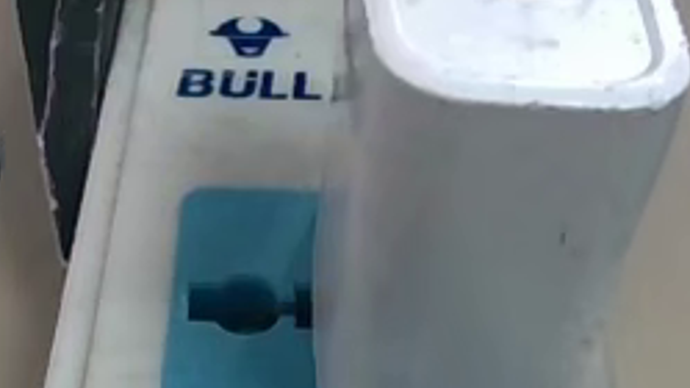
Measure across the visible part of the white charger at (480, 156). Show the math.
Physical size ≈ 2.4 cm
Edge pixels: (341, 141), (657, 175)
Size in pixels = √((657 - 341)² + (175 - 141)²) = 318 px
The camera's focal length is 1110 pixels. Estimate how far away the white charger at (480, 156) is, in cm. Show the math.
Distance = focal length × physical size / size in pixels = 1110 × 2.4 / 318 = 8.4 cm
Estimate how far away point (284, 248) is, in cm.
12.0
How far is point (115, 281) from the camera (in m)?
0.118
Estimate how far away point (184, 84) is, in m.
0.143
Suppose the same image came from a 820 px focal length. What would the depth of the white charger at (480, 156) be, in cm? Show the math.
Distance = focal length × physical size / size in pixels = 820 × 2.4 / 318 = 6.2 cm
